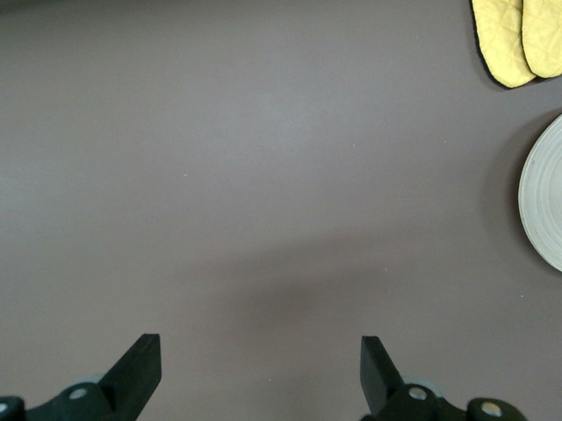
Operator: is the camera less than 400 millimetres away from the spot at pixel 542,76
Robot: No.
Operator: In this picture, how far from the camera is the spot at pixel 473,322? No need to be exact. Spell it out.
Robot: Five hundred seventy-eight millimetres.
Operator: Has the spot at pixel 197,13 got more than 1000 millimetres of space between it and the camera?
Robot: No.
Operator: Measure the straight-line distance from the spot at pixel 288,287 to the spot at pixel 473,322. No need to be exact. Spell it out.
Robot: Three hundred twenty-three millimetres.
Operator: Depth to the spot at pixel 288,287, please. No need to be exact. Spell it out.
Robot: Five hundred seventy-seven millimetres.
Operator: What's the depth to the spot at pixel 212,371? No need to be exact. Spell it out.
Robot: Six hundred one millimetres.
